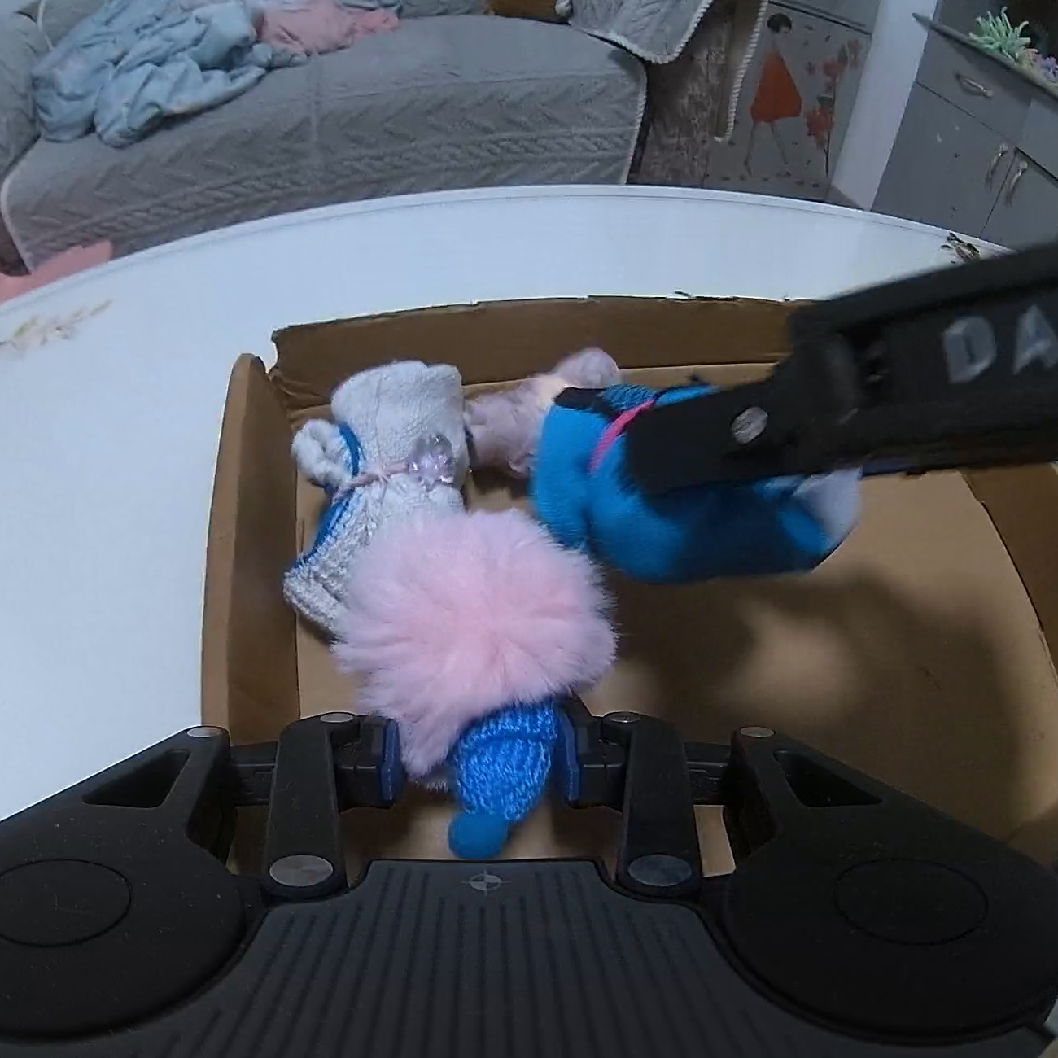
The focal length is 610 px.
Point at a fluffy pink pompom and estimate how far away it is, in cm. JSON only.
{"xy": [469, 615], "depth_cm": 12.6}
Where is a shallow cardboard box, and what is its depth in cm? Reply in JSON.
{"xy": [958, 655], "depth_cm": 17.6}
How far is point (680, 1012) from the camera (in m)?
0.040
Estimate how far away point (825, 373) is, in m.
0.069
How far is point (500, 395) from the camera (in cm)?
19.0
